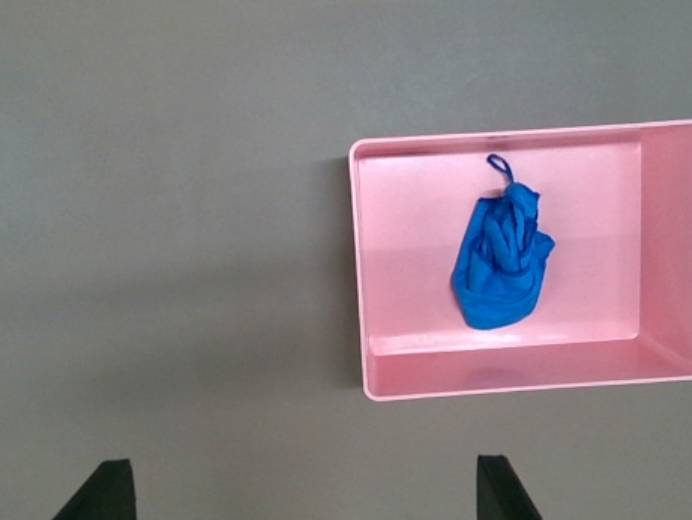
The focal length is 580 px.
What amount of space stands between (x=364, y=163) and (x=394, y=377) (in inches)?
8.68

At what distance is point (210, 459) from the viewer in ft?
2.146

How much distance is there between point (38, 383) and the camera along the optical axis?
25.15 inches

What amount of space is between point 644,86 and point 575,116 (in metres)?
0.076

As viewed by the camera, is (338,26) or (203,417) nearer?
(338,26)

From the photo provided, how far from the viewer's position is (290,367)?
0.637 m

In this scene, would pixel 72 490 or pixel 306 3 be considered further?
pixel 72 490

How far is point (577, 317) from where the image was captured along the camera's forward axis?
62.8cm

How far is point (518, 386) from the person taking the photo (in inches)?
21.51

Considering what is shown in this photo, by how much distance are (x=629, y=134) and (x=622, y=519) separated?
0.435m

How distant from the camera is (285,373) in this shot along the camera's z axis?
2.094ft

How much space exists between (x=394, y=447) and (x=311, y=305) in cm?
18.6

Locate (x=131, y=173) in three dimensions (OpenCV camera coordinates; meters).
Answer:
(-0.223, -0.090, 0.602)

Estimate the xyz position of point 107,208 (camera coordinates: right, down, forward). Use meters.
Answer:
(-0.251, -0.054, 0.608)

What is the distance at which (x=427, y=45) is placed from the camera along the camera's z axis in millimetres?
581

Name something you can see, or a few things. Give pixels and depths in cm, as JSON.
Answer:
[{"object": "trash", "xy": [502, 259], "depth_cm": 56.8}, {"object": "pink bin", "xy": [521, 371], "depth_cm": 57.6}]

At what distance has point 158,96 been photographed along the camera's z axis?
0.589 metres
